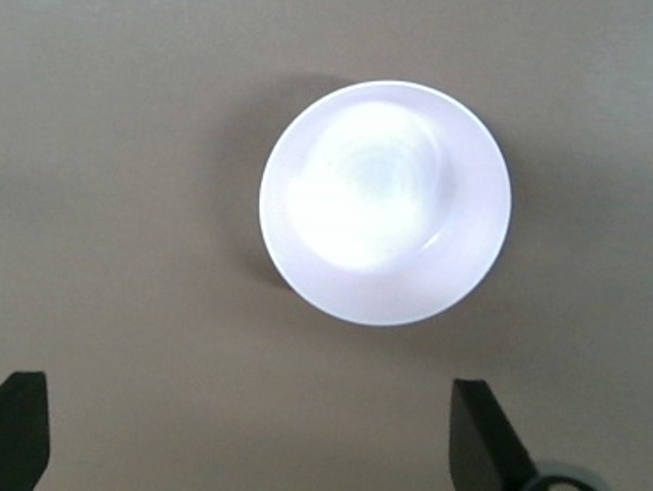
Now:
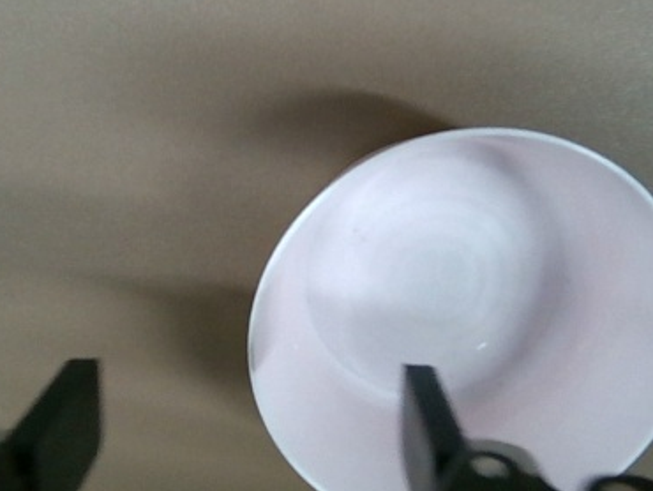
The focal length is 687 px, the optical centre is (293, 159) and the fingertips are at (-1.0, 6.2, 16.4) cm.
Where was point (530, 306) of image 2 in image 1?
[433, 199]
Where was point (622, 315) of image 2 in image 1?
[482, 198]
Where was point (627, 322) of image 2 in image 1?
[485, 202]
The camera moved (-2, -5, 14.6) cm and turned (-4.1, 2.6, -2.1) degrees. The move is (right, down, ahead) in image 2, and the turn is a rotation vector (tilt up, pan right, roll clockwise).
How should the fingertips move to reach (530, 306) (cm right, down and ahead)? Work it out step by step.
Same point in image 1: (433, 199)
Lens distortion: small
Corrected for the turn = (433, 199) rotated by (4.1, -2.6, 2.1) degrees = (400, 154)
Parallax in y = 154 − 306 = -152 px
Pixels from centre = 154 − 159 = -5 px
Depth = (focal length × move down − pixels from centre × move ahead) / parallax = (687 × (-5) − (-5) × 14.6) / (-152) = (-3435 − (-73)) / (-152) = -3362 / (-152) = 22.1 cm
Right of the camera = (x − centre x) × depth / focal length = (530 − 293) × 22.1 / 687 = 7.6 cm
Down from the camera = (y − centre y) × depth / focal length = (306 − 159) × 22.1 / 687 = 4.7 cm
From the fingertips = (right, down, depth) − fingertips = (7.6, 4.7, 22.1) − (-1.0, 6.2, 16.4) = (8.6, -1.5, 5.7) cm
Between the fingers? no
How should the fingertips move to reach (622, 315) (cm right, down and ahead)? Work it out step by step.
Same point in image 1: (482, 198)
Lens distortion: small
Corrected for the turn = (482, 198) rotated by (4.1, -2.6, 2.1) degrees = (448, 155)
Parallax in x = 448 − 622 = -174 px
Pixels from centre = 448 − 293 = 155 px
Depth = (focal length × move right − pixels from centre × move ahead) / parallax = (687 × (-2) − 155 × 14.6) / (-174) = (-1374 − 2263) / (-174) = -3637 / (-174) = 20.9 cm
Right of the camera = (x − centre x) × depth / focal length = (622 − 293) × 20.9 / 687 = 10.0 cm
Down from the camera = (y − centre y) × depth / focal length = (315 − 159) × 20.9 / 687 = 4.7 cm
From the fingertips = (right, down, depth) − fingertips = (10.0, 4.7, 20.9) − (-1.0, 6.2, 16.4) = (11.0, -1.5, 4.5) cm
Between the fingers? no
